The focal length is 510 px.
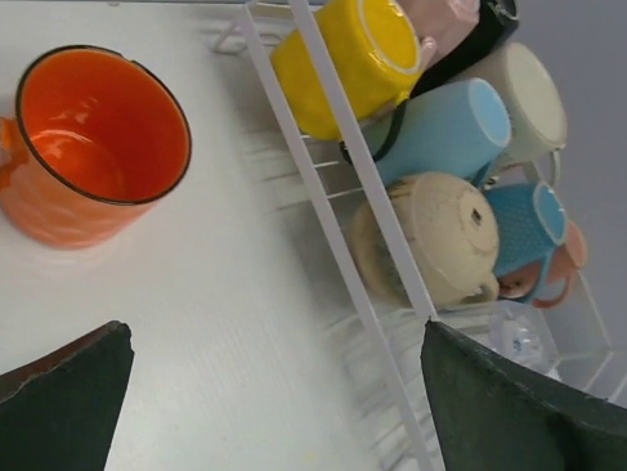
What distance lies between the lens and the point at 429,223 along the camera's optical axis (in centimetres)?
34.4

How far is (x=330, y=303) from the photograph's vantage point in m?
0.431

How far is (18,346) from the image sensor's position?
26.1 cm

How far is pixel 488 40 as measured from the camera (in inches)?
18.34

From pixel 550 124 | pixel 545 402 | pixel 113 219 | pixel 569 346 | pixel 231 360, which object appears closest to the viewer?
pixel 545 402

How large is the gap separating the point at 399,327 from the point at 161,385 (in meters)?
0.248

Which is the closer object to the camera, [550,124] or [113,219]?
[113,219]

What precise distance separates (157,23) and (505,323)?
1.127ft

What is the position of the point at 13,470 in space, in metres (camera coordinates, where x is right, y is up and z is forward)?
(-0.050, -0.039, 0.077)

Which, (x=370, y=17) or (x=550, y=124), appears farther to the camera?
(x=550, y=124)

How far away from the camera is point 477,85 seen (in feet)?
1.290

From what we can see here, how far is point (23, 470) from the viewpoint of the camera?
81 millimetres

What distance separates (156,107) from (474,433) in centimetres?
24.1

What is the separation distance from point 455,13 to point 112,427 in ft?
1.267

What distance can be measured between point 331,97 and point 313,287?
15.5cm

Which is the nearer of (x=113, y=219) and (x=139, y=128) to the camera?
(x=113, y=219)

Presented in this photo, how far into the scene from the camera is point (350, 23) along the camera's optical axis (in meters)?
0.346

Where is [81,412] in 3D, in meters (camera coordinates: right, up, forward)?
(-0.051, -0.039, 0.105)

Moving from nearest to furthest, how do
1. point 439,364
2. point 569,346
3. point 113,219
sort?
point 439,364, point 113,219, point 569,346

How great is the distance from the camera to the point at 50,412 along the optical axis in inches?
3.58

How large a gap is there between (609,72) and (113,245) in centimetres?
55.6

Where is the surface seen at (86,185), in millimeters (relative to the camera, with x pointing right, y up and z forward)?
(-144, 32, 313)

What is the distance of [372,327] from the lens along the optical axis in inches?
15.06
